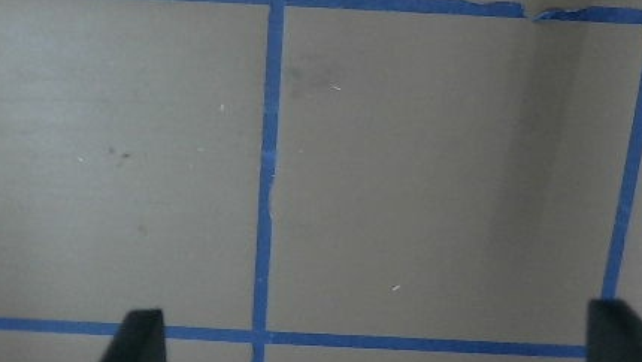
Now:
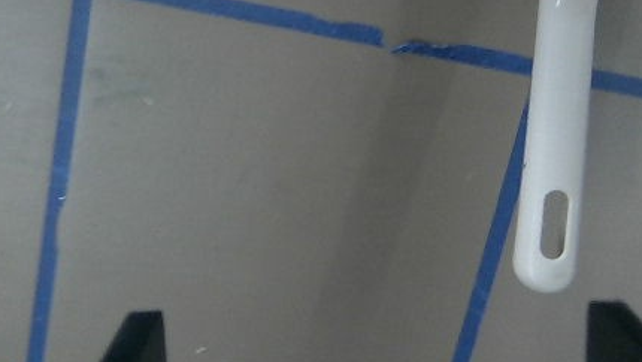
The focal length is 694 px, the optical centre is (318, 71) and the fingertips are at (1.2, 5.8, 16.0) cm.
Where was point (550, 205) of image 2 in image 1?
out of view
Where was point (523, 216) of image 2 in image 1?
out of view
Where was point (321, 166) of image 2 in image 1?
[483, 122]
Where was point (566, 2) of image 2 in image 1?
out of view
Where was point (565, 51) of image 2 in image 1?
out of view
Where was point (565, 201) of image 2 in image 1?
out of view
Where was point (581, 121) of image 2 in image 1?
out of view
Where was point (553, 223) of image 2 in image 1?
out of view
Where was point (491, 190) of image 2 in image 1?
[625, 123]
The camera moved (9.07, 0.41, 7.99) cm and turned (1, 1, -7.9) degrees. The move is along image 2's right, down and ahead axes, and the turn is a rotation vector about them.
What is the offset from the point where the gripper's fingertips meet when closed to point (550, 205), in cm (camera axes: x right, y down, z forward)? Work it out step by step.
In image 1: out of view, so can't triangulate
Estimated depth ≈ 28.7 cm
Right of the camera = (x - centre x) × depth / focal length = (550 - 318) × 28.7 / 694 = 9.6 cm
Down from the camera = (y - centre y) × depth / focal length = (205 - 71) × 28.7 / 694 = 5.5 cm
Offset = (right, down, depth) - fingertips = (9.6, 5.5, 28.7) - (1.2, 5.8, 16.0) = (8.4, -0.3, 12.7) cm
Between the fingers? no
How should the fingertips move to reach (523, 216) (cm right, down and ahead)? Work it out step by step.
In image 1: out of view, so can't triangulate
Estimated depth ≈ 28.4 cm
Right of the camera = (x - centre x) × depth / focal length = (523 - 318) × 28.4 / 694 = 8.4 cm
Down from the camera = (y - centre y) × depth / focal length = (216 - 71) × 28.4 / 694 = 5.9 cm
Offset = (right, down, depth) - fingertips = (8.4, 5.9, 28.4) - (1.2, 5.8, 16.0) = (7.2, 0.1, 12.4) cm
Between the fingers? no
